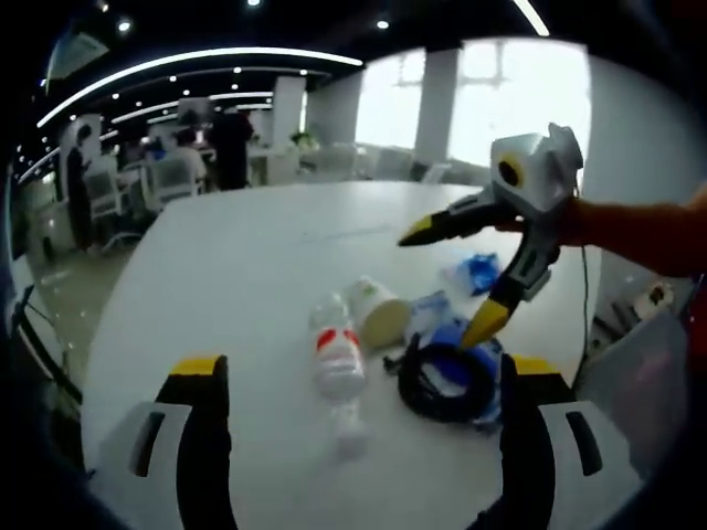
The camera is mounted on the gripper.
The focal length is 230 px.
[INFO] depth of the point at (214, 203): 28.8 inches
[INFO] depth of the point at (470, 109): 88.7 inches
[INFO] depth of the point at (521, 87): 62.0 inches
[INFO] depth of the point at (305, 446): 6.3 inches
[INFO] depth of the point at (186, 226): 21.2 inches
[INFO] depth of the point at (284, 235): 21.4 inches
